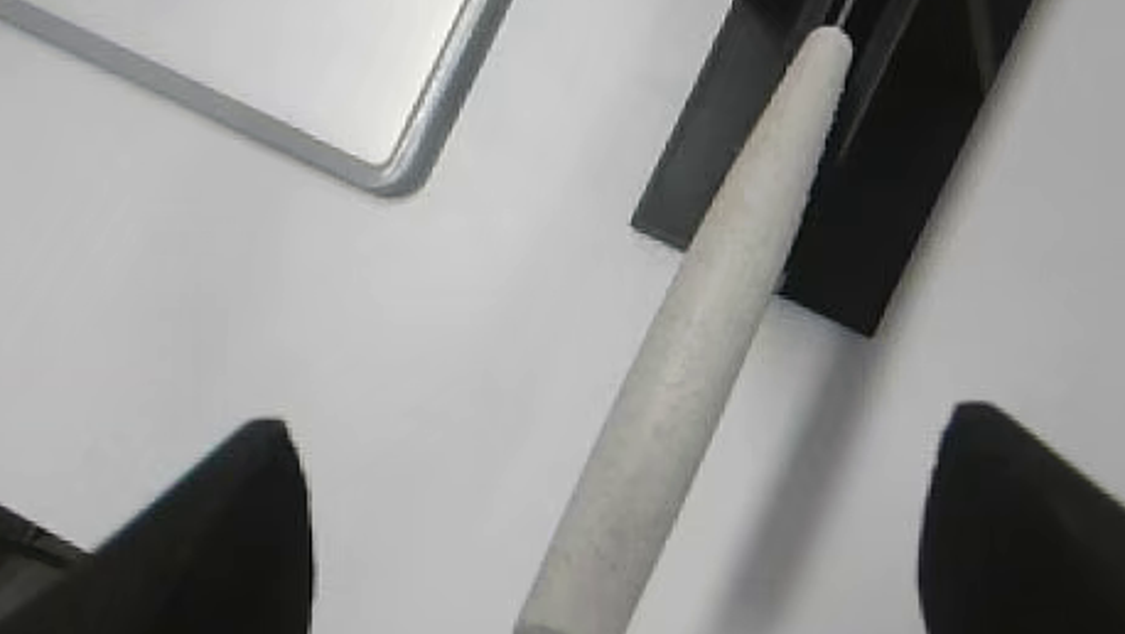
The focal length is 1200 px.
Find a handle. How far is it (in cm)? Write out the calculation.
Position in the image: (661, 426)
Opposite edges: (648, 337), (735, 376)
Span in pixels = sqrt((735 - 648)**2 + (376 - 337)**2) = 95 px
True span ~ 1.7 cm
Distance = focal length * true span / span in pixels = 1200 * 1.7 / 95 = 21.5 cm
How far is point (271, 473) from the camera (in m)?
0.103
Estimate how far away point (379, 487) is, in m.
0.365
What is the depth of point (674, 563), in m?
0.354
